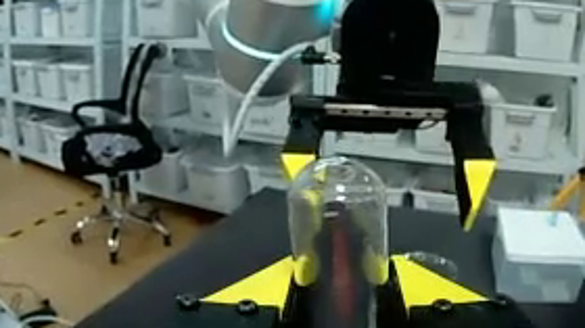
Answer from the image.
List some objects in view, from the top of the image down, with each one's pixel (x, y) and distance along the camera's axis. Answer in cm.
white storage bin: [26, 15]; 249.8 cm
white storage bin: [49, 15]; 241.9 cm
white storage bin: [546, 32]; 163.8 cm
white storage bin: [26, 72]; 253.9 cm
white storage bin: [78, 78]; 234.5 cm
white storage bin: [205, 95]; 207.1 cm
white storage bin: [164, 95]; 216.3 cm
white storage bin: [264, 120]; 197.1 cm
white storage bin: [517, 130]; 172.8 cm
black office chair: [120, 147]; 178.6 cm
white storage bin: [168, 178]; 223.7 cm
white storage bin: [214, 184]; 211.1 cm

